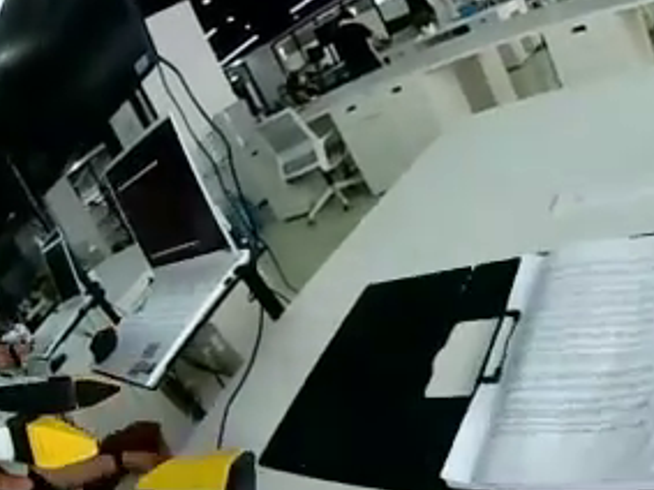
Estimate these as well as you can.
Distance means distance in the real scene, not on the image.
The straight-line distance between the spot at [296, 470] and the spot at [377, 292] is 30 cm.
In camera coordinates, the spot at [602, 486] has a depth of 26 cm.
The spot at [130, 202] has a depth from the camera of 89 cm.
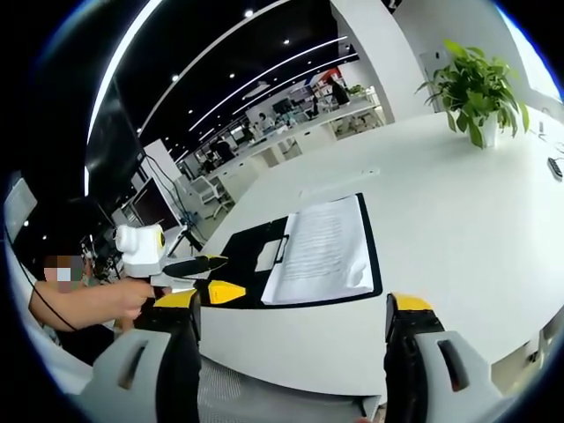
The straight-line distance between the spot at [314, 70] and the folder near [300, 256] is 670 cm.
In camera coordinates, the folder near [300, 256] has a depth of 40 cm.
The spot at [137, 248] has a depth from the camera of 19 cm.
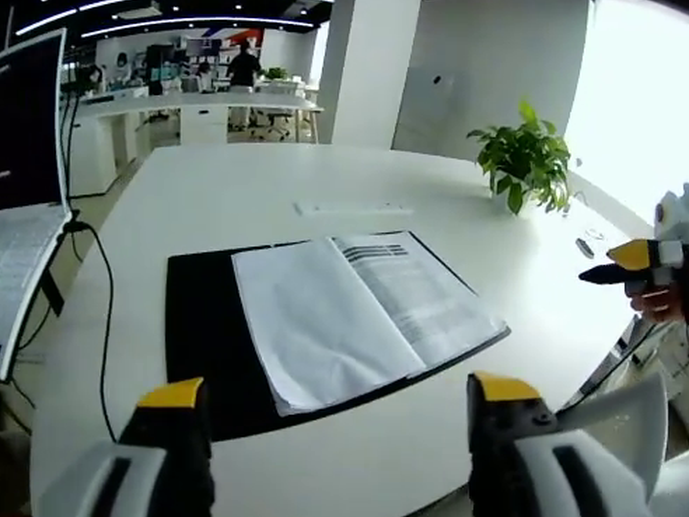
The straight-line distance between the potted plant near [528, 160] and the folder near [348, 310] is 77 cm.
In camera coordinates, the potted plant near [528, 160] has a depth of 76 cm.
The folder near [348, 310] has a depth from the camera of 41 cm.
